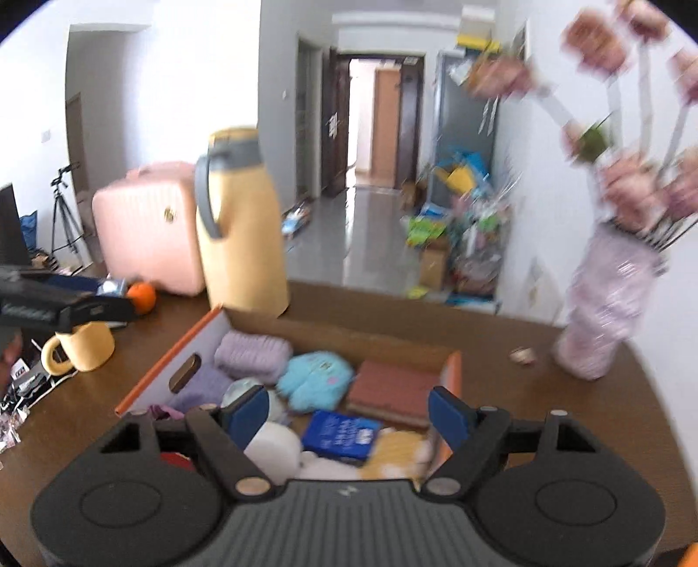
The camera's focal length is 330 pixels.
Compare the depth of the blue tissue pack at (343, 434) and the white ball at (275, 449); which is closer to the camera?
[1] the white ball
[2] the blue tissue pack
1
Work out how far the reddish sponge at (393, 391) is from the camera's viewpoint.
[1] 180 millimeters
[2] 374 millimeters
2
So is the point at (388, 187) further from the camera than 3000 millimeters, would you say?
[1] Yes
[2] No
1
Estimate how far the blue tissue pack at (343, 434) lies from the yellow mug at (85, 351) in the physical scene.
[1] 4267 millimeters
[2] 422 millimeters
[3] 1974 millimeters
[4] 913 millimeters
2
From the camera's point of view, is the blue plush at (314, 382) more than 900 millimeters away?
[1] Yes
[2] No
2
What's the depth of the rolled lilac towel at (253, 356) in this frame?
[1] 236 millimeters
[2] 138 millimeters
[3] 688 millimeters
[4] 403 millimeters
4
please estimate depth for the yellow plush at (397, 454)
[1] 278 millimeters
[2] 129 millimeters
1
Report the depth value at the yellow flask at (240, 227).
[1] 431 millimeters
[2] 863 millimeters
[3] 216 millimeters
1
